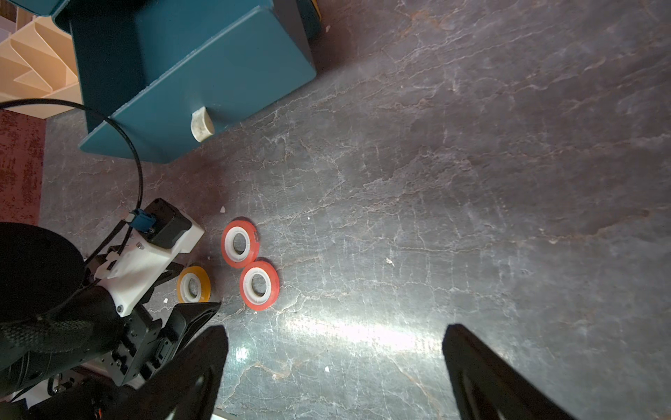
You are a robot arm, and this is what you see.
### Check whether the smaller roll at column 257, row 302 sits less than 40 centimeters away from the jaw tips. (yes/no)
yes

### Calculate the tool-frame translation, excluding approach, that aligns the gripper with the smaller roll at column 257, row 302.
left by 8.8 centimeters, down by 13.0 centimeters

